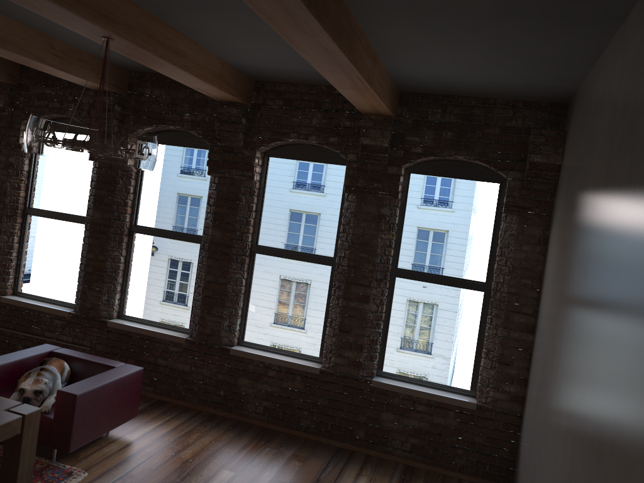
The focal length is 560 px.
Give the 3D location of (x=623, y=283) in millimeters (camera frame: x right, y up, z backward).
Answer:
(1163, -263, -2148)

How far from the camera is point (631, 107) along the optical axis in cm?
244

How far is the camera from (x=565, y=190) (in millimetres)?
4193

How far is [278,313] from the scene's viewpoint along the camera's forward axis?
5.67 metres

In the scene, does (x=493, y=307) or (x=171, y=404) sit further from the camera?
(x=171, y=404)

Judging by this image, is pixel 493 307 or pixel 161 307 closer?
pixel 493 307

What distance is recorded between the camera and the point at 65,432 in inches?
164

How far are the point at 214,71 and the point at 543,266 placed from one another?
10.8ft

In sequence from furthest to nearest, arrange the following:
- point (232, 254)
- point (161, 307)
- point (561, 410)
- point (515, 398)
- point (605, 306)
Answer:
1. point (161, 307)
2. point (232, 254)
3. point (515, 398)
4. point (561, 410)
5. point (605, 306)

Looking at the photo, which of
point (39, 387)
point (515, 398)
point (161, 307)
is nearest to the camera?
point (39, 387)

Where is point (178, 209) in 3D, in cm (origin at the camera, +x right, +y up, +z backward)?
(-155, 7, -605)

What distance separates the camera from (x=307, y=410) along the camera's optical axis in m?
5.39

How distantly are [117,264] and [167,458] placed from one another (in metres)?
2.32

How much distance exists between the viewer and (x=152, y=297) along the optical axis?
6.09 metres

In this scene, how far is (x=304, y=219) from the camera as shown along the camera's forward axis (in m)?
5.65

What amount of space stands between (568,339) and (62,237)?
217 inches

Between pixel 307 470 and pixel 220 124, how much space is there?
10.7ft

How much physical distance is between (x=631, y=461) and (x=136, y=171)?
5.47m

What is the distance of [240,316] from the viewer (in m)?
5.75

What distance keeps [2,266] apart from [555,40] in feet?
20.5

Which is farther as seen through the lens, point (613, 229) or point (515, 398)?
point (515, 398)

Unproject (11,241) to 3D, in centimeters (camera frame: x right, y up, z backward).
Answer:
(-362, -30, -651)

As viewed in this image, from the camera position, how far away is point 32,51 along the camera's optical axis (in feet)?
15.5
